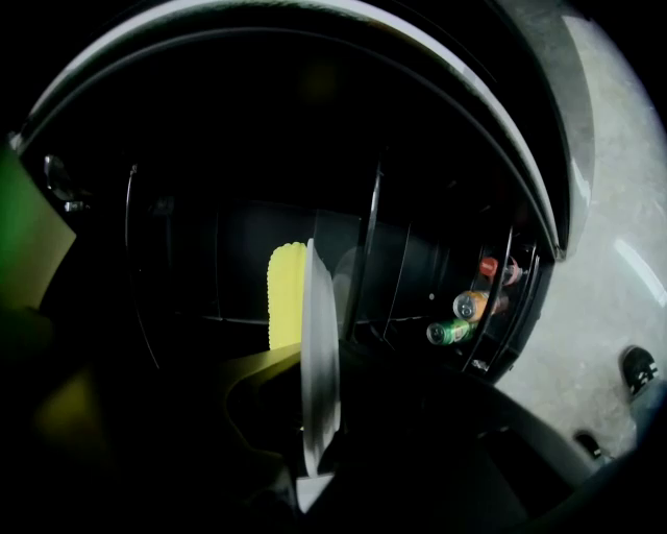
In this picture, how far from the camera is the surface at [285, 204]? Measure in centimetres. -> 29.9 cm.
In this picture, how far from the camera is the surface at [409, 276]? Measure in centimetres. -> 42.5 cm.
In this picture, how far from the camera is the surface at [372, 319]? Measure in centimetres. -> 43.0 cm.
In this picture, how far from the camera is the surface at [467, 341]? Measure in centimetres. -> 34.0 cm.
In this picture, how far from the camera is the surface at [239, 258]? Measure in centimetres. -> 30.7 cm.
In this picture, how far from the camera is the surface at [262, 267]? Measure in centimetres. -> 32.3 cm.
